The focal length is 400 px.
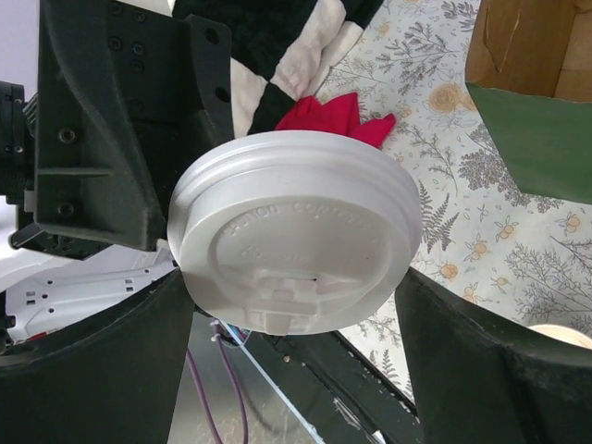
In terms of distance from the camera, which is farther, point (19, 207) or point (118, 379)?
point (19, 207)

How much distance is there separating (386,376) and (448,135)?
0.314m

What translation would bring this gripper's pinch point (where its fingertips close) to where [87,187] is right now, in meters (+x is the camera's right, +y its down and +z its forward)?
(-0.079, -0.033, 0.002)

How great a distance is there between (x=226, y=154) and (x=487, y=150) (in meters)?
0.443

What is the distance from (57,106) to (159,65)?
4.9cm

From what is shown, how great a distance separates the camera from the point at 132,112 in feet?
0.575

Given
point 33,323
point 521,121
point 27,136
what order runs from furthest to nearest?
point 33,323 > point 521,121 > point 27,136

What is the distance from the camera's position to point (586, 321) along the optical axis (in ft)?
1.272

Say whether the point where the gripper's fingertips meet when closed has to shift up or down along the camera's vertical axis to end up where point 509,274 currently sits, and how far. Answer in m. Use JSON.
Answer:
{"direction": "down", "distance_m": 0.038}

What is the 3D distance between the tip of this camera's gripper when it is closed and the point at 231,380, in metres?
0.556

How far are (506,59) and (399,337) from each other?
342 mm

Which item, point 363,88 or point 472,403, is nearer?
point 472,403

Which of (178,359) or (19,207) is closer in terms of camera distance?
(178,359)

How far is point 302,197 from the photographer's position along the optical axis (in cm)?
10.3

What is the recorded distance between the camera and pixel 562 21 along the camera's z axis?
15.27 inches

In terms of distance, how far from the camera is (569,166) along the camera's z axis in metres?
0.299

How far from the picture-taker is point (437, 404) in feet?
0.343

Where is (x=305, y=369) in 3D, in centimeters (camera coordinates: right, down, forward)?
(1.4, 21.0, 56.7)

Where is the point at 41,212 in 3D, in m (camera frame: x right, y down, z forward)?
(-0.097, -0.004, 0.151)

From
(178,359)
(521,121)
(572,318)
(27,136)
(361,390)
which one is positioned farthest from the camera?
(361,390)

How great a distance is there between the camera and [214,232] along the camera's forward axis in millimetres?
112

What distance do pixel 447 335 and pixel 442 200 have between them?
1.397ft

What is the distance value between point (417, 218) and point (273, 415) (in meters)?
0.552

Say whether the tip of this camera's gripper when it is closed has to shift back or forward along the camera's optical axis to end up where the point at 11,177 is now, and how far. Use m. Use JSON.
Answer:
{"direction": "forward", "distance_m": 0.077}

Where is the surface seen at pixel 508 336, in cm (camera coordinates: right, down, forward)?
(4.4, 2.4, 8.2)

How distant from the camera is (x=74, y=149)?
0.158 m

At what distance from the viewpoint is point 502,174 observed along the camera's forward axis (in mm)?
458
